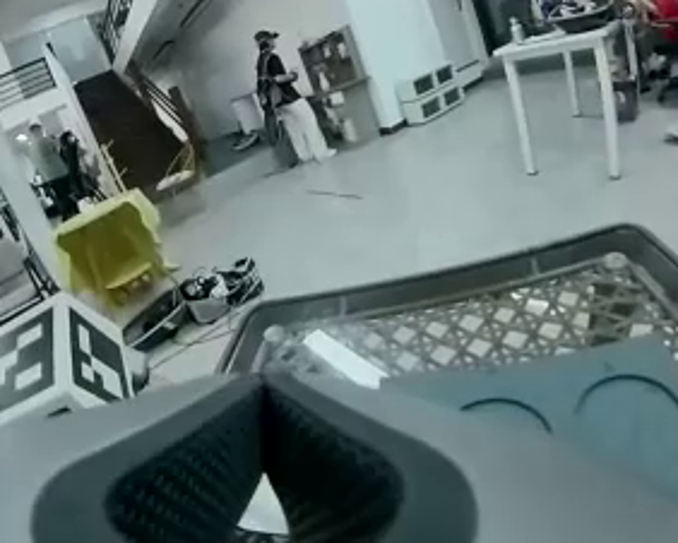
Depth of point (280, 37) from the viewer? I need it in metres. 4.20 m
depth from camera for point (272, 140)
I need it in metres. 4.16 m
Which is further into the scene, point (123, 215) or point (152, 337)? point (123, 215)
Distance of point (268, 251) from the lens? I need it in metres. 2.45 m
What depth does the camera see point (289, 56) at? I need it in metres. 4.31 m
